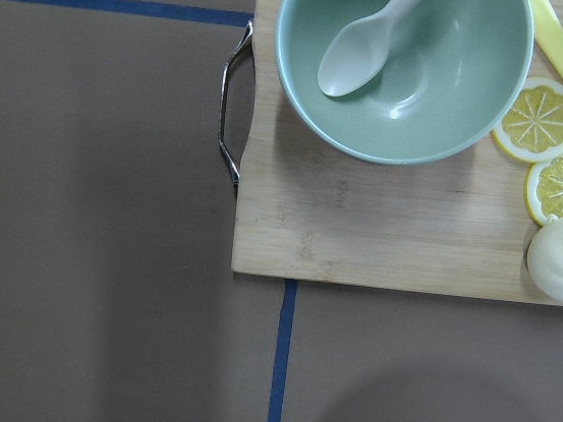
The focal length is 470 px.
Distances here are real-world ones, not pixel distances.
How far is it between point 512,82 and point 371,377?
0.219 metres

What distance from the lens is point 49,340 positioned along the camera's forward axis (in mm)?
348

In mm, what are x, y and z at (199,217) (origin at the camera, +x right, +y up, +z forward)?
(-59, -4, 340)

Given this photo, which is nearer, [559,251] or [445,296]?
[559,251]

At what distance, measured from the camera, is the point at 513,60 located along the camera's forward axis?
0.259 m

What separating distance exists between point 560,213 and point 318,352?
0.198 meters

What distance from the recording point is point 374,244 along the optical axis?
0.331 metres

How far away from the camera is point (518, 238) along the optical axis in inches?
12.90

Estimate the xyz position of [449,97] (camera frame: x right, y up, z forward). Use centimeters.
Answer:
(10.5, 7.1, 29.2)

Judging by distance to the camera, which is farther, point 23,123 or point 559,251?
point 23,123

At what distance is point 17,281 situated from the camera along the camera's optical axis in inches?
13.67

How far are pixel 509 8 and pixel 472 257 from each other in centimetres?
16.2

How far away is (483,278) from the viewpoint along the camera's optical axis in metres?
0.330

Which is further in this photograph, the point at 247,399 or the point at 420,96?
the point at 247,399

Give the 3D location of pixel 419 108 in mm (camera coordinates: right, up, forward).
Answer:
(89, 66, 302)

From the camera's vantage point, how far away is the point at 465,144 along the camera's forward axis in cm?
25.4

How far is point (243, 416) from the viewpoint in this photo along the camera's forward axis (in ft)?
1.130

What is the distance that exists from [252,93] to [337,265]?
0.449ft

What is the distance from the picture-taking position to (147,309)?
34.4 cm

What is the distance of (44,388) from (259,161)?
23.1cm

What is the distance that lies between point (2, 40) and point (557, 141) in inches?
15.68
